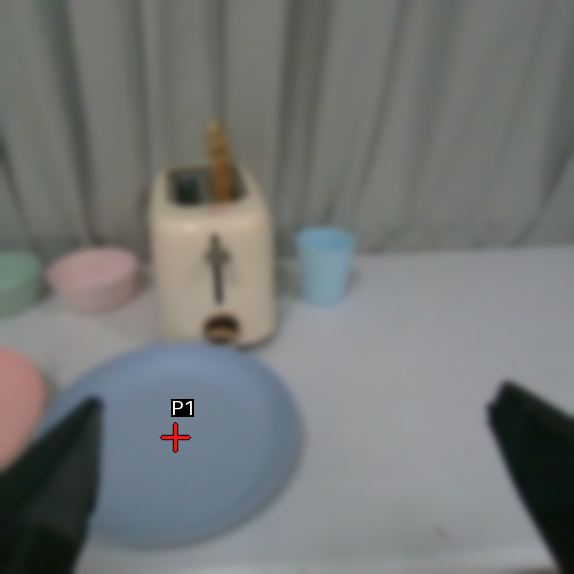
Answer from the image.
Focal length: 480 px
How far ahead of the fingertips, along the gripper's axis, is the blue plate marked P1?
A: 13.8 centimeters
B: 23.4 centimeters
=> B
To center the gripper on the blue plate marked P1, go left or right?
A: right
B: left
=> B
